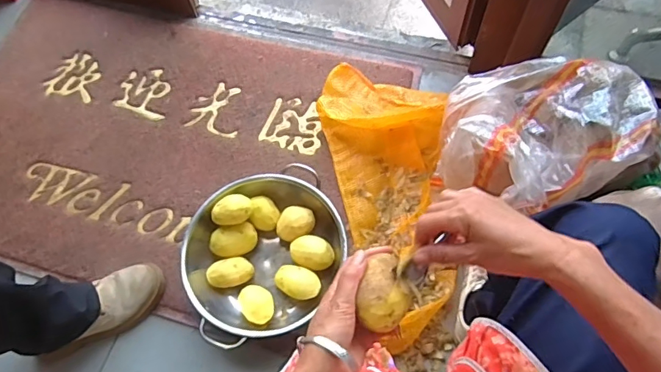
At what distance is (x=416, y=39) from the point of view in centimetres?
121.6

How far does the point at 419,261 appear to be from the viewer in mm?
435

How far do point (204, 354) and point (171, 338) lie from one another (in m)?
0.074

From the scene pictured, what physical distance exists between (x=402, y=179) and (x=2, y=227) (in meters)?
0.860

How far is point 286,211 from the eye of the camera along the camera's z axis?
95.0 centimetres

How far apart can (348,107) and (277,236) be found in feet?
1.039

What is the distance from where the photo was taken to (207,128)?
110.0 centimetres

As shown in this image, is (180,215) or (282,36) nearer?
(180,215)

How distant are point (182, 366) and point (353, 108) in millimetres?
620

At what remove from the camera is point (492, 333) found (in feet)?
1.705

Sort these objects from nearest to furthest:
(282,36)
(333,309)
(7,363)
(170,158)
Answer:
1. (333,309)
2. (7,363)
3. (170,158)
4. (282,36)

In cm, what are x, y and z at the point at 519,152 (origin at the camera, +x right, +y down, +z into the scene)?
(28.7, -5.1, 72.3)

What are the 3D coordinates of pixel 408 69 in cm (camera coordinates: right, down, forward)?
(18.6, -27.6, 113.0)

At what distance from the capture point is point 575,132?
74.7cm

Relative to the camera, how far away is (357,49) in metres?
1.177

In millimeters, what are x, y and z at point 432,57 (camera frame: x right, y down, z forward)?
(250, -316, 1163)

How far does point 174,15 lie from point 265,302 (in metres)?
0.781

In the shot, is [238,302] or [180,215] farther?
[180,215]

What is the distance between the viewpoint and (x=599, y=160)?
2.488 feet

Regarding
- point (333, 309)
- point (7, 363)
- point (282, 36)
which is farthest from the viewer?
point (282, 36)

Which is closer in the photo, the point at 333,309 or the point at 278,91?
the point at 333,309

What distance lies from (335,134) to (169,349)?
1.818ft

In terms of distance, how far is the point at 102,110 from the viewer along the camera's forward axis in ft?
3.702
